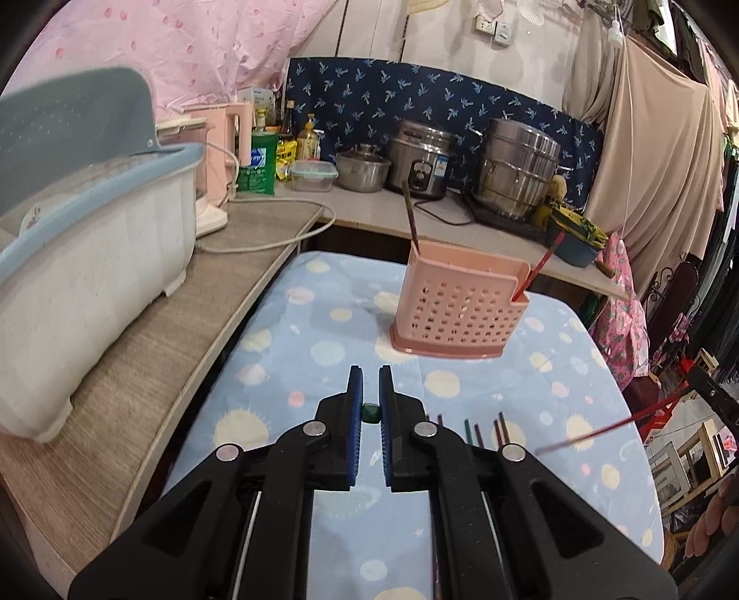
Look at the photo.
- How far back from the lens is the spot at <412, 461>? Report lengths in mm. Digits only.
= 67
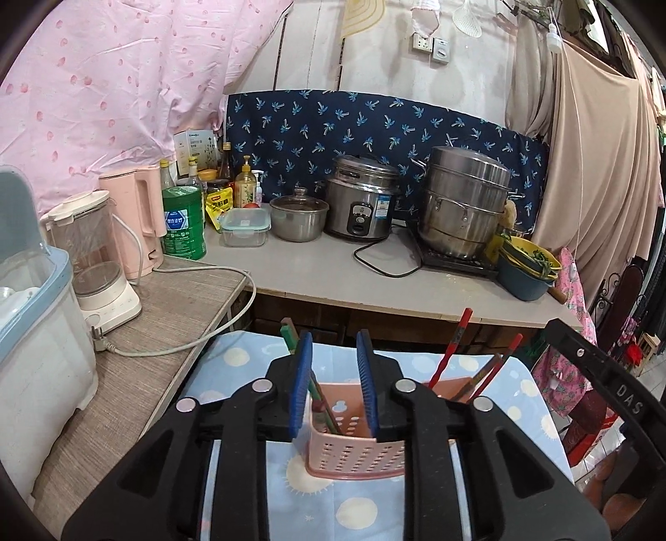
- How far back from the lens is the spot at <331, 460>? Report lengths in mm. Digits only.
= 222
